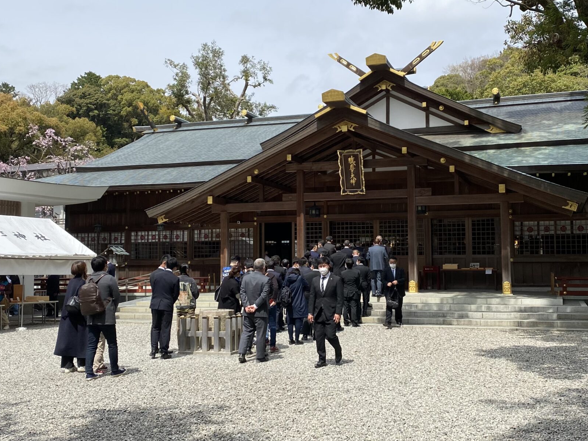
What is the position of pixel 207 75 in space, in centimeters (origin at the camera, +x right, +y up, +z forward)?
(-553, 925, 4079)

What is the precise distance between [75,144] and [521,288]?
29943mm

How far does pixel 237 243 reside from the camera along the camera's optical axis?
20141 mm

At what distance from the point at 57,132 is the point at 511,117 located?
1046 inches

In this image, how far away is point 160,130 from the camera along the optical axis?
27.4 metres

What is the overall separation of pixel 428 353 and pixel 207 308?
7.22 metres

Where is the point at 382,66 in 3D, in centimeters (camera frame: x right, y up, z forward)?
(255, 444, 1840)

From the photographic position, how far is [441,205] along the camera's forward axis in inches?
688

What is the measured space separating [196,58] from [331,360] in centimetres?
3455

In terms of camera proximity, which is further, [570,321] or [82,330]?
[570,321]

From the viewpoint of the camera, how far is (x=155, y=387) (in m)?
7.55

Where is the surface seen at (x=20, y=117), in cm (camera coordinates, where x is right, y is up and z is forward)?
(-1495, 561, 3525)

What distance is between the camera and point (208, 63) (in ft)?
134

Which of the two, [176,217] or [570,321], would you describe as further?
[176,217]

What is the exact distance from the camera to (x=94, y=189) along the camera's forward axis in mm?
19455

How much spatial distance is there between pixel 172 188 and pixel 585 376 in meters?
14.4

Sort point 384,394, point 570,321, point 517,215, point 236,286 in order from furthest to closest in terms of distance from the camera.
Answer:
point 517,215, point 570,321, point 236,286, point 384,394

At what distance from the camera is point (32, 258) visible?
560 inches

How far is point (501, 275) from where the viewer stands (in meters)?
17.0

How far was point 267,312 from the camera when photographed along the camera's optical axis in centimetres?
914

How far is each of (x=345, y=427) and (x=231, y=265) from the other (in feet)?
17.2

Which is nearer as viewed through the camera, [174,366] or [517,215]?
[174,366]

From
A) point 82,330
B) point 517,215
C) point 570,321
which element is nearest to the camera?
point 82,330
